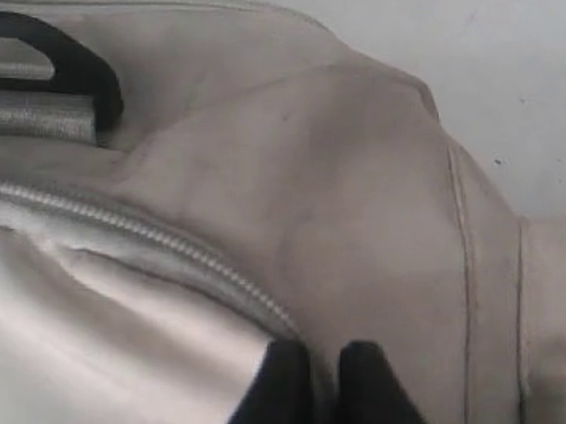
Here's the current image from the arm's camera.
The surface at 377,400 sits ninety-six millimetres from the camera.
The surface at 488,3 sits three hundred fifty-three millimetres from the camera.
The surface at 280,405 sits ninety-five millimetres from the camera.
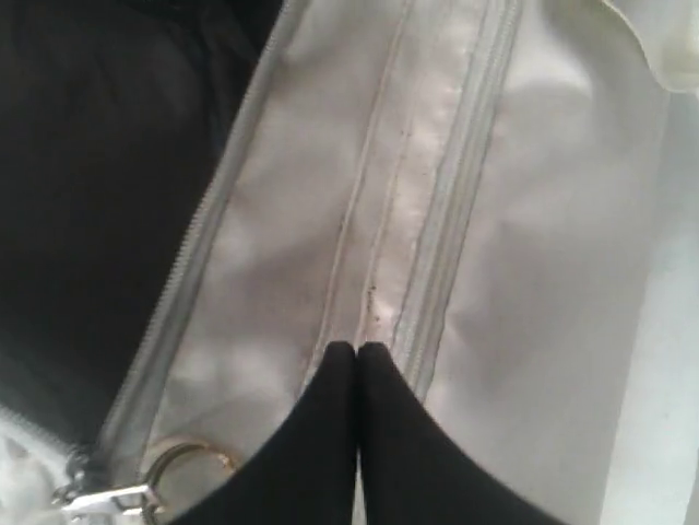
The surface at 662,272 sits two hundred fifty millimetres from the camera.
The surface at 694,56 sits two hundred fifty-three millimetres from the camera.
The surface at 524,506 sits sixty-three millimetres from the camera.
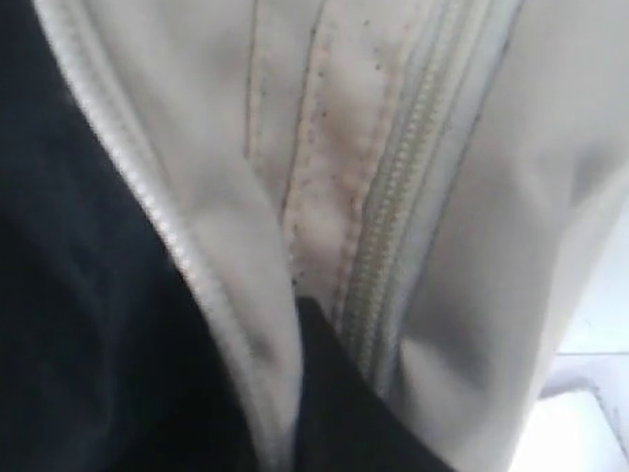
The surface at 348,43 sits one hundred thirteen millimetres from the camera.
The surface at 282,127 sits one hundred eighteen millimetres from the camera.
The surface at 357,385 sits ninety millimetres from the camera.
